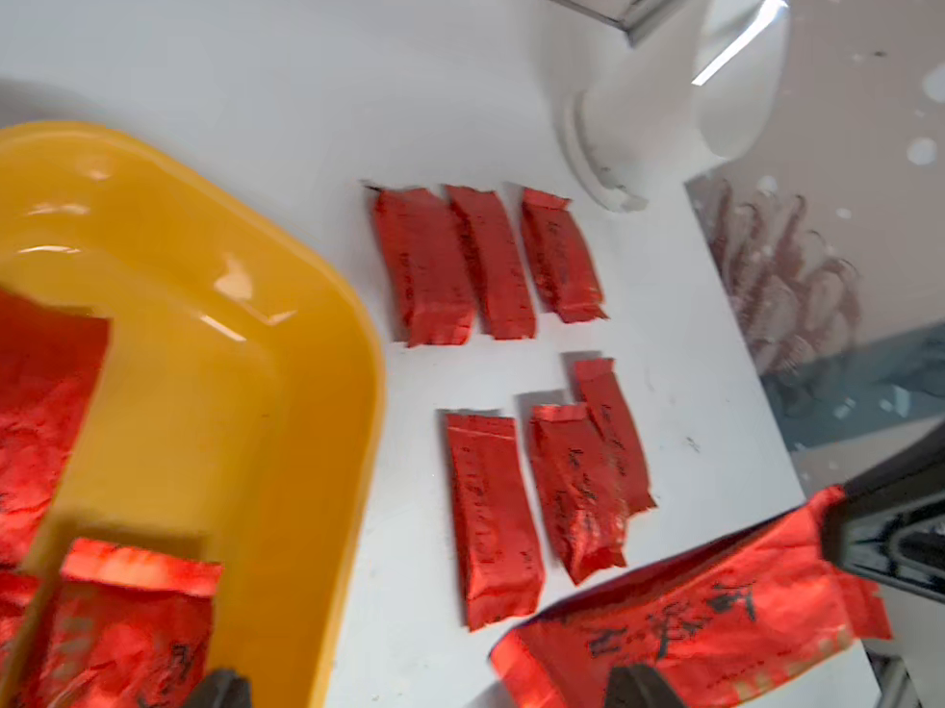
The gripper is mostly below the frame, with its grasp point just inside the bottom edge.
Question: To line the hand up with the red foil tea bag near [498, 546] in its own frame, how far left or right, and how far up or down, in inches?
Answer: Move the gripper 1.4 inches right and 6.7 inches down.

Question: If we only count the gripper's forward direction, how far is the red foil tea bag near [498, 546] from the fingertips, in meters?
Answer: Approximately 0.200 meters.

